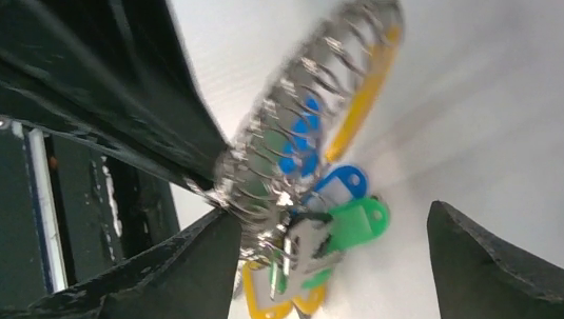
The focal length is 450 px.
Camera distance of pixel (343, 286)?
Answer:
Pixel (343, 286) sits about 236 millimetres away.
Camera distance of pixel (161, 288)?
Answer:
Pixel (161, 288) sits about 85 millimetres away.
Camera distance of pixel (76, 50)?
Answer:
Pixel (76, 50) sits about 114 millimetres away.
